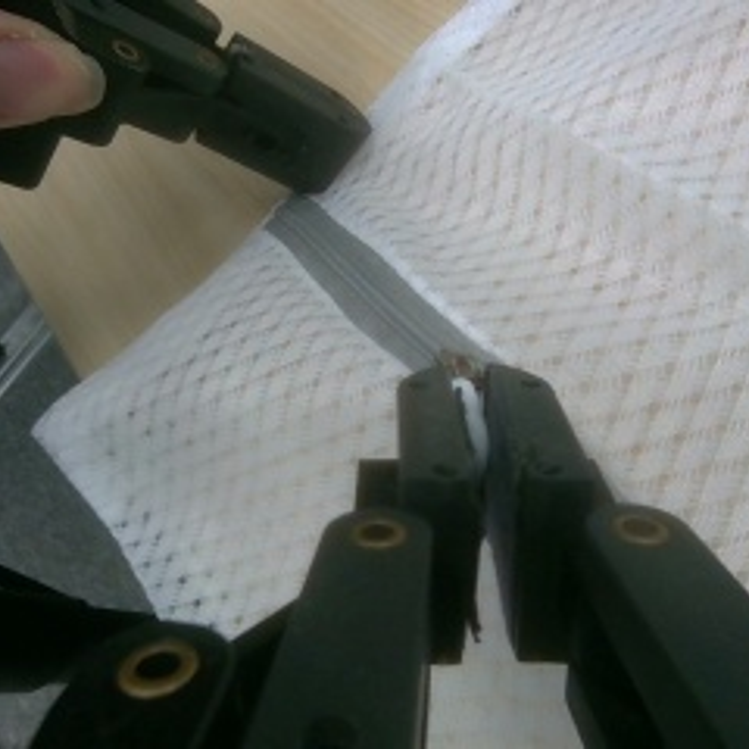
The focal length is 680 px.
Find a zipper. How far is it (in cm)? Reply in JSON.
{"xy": [369, 288], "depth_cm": 17.3}
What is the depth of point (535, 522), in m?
0.074
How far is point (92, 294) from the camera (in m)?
0.223
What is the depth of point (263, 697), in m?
0.049
